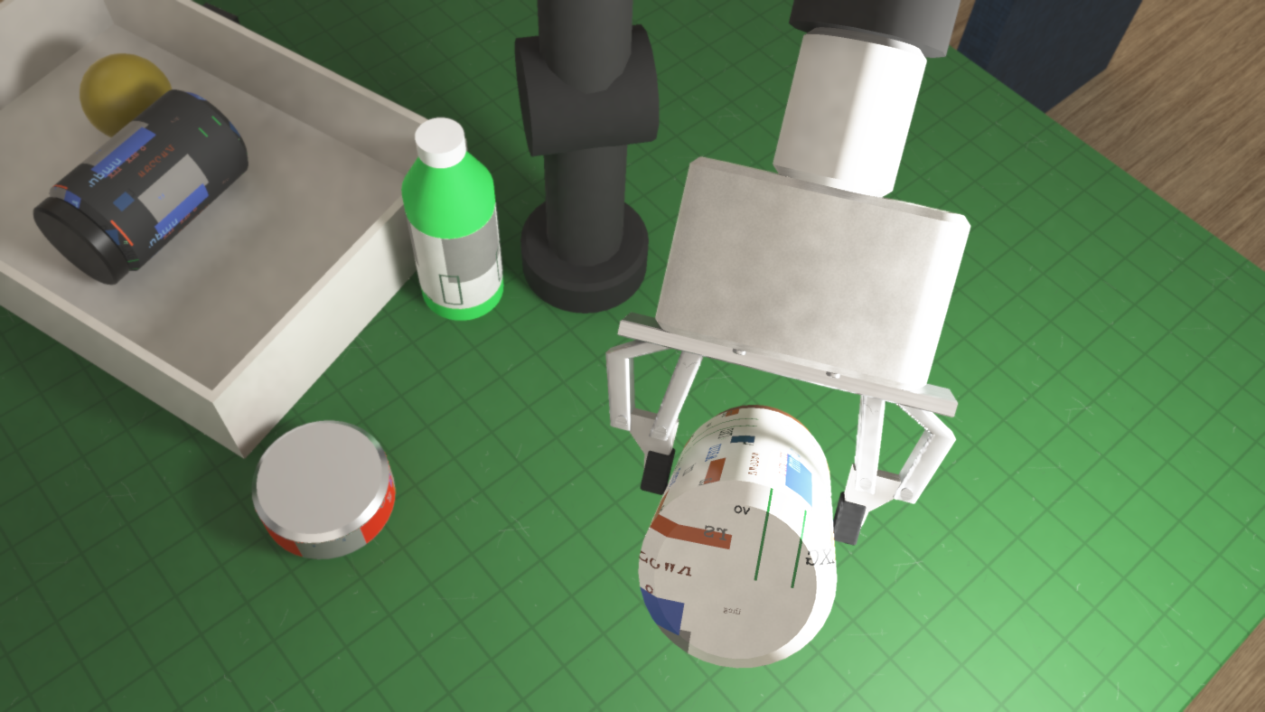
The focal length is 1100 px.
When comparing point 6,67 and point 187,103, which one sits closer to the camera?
point 187,103

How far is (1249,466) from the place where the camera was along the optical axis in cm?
75.8

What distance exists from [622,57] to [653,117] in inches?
1.67

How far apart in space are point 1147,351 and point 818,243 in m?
0.533

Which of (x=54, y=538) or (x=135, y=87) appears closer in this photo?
(x=54, y=538)

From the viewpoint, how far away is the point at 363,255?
74.2 cm

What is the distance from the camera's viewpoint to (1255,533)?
2.399ft

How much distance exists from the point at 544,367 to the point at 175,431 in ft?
0.826

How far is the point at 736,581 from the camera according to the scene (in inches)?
13.83

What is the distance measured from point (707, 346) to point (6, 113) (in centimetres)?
74.4

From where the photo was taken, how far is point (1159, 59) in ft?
7.502

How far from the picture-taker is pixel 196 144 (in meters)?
0.784

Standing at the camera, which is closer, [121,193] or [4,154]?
[121,193]

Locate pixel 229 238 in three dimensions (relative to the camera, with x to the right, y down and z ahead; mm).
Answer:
(-302, -88, 825)

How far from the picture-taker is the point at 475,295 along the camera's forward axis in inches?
30.53

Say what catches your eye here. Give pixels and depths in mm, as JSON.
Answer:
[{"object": "jar", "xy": [743, 541], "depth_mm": 349}, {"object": "can", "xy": [323, 490], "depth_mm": 683}]

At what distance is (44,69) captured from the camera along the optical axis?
90.2cm

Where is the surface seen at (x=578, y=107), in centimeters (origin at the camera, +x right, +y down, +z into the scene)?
(-3.2, -14.6, 64.5)
